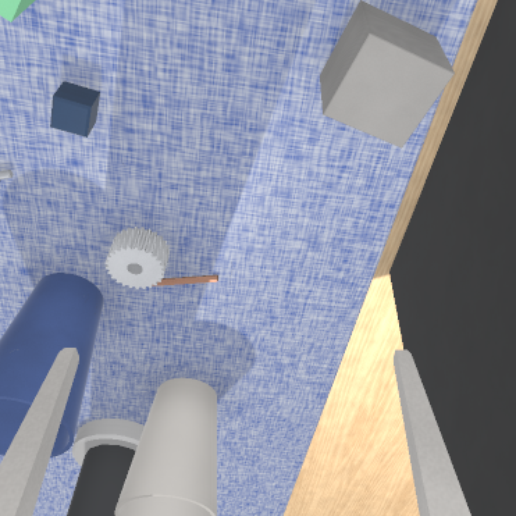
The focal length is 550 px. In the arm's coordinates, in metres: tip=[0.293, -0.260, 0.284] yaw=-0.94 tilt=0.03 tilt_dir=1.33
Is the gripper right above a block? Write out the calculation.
Block: pixel (383, 75)
Spot straight below the gripper: (268, 25)
Gap right in the image ~ 0.057 m
Gap up in the image ~ -0.006 m
Image right, in the arm's axes = (cos(yaw), sin(yaw)) = (cos(-0.94), sin(-0.94)) = (0.590, -0.808)
Image up, in the arm's axes = (-sin(yaw), cos(yaw)) = (0.808, 0.590)
Move = gap right * image right + gap up * image up = 0.057 * (0.590, -0.808) + (-0.006) * (0.808, 0.590) = (0.029, -0.050) m
New position = tip + move = (0.293, -0.260) + (0.029, -0.050) = (0.322, -0.310) m
Distance to move = sqrt(0.029**2 + (-0.050)**2) = 0.058 m
Lined up (within 0.02 m)? 0.058 >= 0.02, so no
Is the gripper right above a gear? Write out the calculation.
Gear: pixel (138, 258)
Spot straight below the gripper: (268, 25)
Gap right in the image ~ -0.091 m
Gap up in the image ~ -0.157 m
Image right, in the arm's axes = (cos(yaw), sin(yaw)) = (cos(-0.94), sin(-0.94)) = (0.590, -0.808)
Image up, in the arm's axes = (-sin(yaw), cos(yaw)) = (0.808, 0.590)
Move = gap right * image right + gap up * image up = -0.091 * (0.590, -0.808) + (-0.157) * (0.808, 0.590) = (-0.181, -0.019) m
New position = tip + move = (0.293, -0.260) + (-0.181, -0.019) = (0.112, -0.279) m
Distance to move = sqrt((-0.181)**2 + (-0.019)**2) = 0.182 m
Lined up (within 0.02 m)? 0.182 >= 0.02, so no
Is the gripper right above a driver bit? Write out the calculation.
Driver bit: pixel (188, 280)
Spot straight below the gripper: (268, 25)
Gap right in the image ~ -0.063 m
Gap up in the image ~ -0.197 m
Image right, in the arm's axes = (cos(yaw), sin(yaw)) = (cos(-0.94), sin(-0.94)) = (0.590, -0.808)
Image up, in the arm's axes = (-sin(yaw), cos(yaw)) = (0.808, 0.590)
Move = gap right * image right + gap up * image up = -0.063 * (0.590, -0.808) + (-0.197) * (0.808, 0.590) = (-0.196, -0.065) m
New position = tip + move = (0.293, -0.260) + (-0.196, -0.065) = (0.097, -0.325) m
Distance to move = sqrt((-0.196)**2 + (-0.065)**2) = 0.206 m
Lined up (within 0.02 m)? 0.206 >= 0.02, so no
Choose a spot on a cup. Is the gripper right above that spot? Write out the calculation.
Cup: pixel (28, 360)
Spot straight below the gripper: (268, 25)
Gap right in the image ~ -0.153 m
Gap up in the image ~ -0.189 m
Image right, in the arm's axes = (cos(yaw), sin(yaw)) = (cos(-0.94), sin(-0.94)) = (0.590, -0.808)
Image up, in the arm's axes = (-sin(yaw), cos(yaw)) = (0.808, 0.590)
Move = gap right * image right + gap up * image up = -0.153 * (0.590, -0.808) + (-0.189) * (0.808, 0.590) = (-0.243, 0.012) m
New position = tip + move = (0.293, -0.260) + (-0.243, 0.012) = (0.050, -0.248) m
Distance to move = sqrt((-0.243)**2 + 0.012**2) = 0.243 m
Lined up (within 0.02 m)? 0.243 >= 0.02, so no
